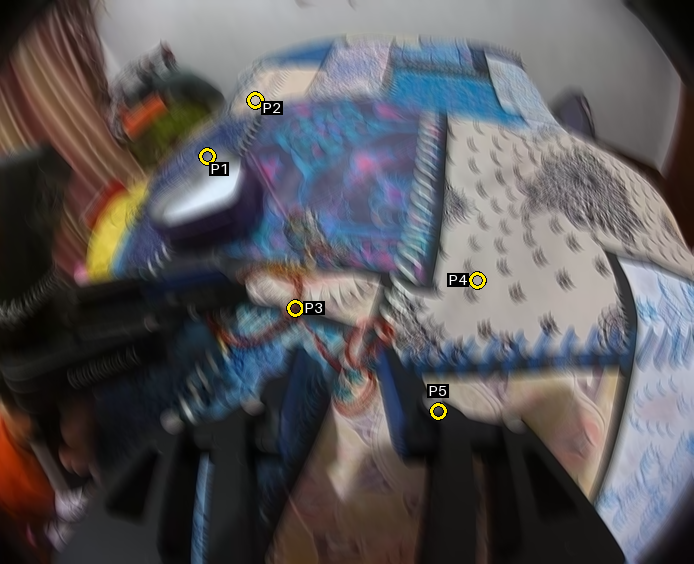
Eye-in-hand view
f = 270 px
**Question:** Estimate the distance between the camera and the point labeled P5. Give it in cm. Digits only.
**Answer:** 7.0

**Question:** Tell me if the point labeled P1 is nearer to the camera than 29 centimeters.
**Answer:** Yes

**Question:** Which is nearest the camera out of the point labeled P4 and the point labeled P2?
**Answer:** point labeled P4

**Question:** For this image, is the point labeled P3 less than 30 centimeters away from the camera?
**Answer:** Yes

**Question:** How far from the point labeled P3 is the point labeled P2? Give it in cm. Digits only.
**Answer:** 59.8

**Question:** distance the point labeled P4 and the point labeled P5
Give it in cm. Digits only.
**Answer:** 7.6

